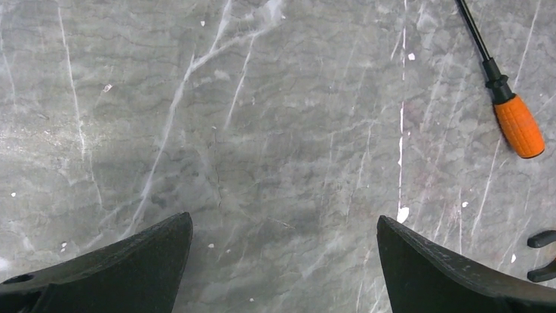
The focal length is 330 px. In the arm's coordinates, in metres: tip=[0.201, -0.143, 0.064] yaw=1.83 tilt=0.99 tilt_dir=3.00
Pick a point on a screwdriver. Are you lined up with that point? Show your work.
Screwdriver: at (517, 124)
Spot straight below the gripper: (239, 211)
Error right in the image ≈ 0.262 m
Error up in the image ≈ 0.074 m
Image right, in the arm's axes = (cos(yaw), sin(yaw)) = (cos(1.83), sin(1.83)) = (-0.256, 0.967)
Image up, in the arm's axes = (-sin(yaw), cos(yaw)) = (-0.967, -0.256)
Move = error right × image right + error up × image up = 0.262 × (-0.256, 0.967) + 0.074 × (-0.967, -0.256) = (-0.139, 0.234) m
Target = tip + move = (0.201, -0.143) + (-0.139, 0.234) = (0.062, 0.091) m
Distance to move = √((-0.139)² + 0.234²) = 0.272 m
Lined up (within 0.02 m)? 0.272 ≥ 0.02, so no
